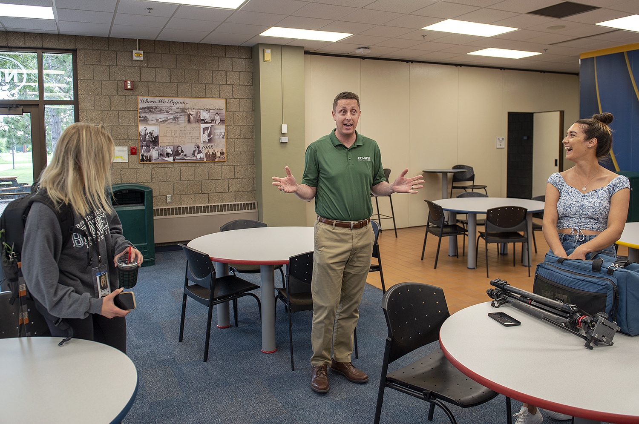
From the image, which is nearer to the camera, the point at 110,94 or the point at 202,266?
the point at 202,266

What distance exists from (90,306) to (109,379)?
0.37 m

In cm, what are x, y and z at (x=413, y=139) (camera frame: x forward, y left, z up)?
(875, -181, 141)

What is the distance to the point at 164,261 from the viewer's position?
6383 mm

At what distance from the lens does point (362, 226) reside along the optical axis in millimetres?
2775

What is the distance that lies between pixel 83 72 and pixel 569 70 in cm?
979

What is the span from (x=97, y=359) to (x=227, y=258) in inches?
67.6

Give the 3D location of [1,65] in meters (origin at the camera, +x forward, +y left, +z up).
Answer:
(5.98, 4.21, 1.94)

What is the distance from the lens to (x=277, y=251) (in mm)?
3438

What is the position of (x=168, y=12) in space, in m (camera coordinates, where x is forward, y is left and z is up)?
(5.25, 1.76, 2.32)

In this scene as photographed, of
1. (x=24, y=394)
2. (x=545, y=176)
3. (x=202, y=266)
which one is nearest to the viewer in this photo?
(x=24, y=394)

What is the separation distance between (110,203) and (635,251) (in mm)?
3555

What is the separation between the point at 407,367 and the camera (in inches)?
86.9

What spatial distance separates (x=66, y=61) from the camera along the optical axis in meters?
6.29

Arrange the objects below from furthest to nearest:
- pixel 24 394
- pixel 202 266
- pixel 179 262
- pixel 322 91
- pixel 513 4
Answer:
pixel 322 91 > pixel 179 262 > pixel 513 4 > pixel 202 266 > pixel 24 394

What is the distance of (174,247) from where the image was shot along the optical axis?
7.09 metres

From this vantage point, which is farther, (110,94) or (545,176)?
(545,176)

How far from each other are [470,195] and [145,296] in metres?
4.85

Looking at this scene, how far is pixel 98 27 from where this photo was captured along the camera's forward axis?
579 cm

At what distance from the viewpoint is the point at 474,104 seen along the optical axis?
30.8 feet

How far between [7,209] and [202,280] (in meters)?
1.78

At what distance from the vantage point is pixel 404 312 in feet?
6.94
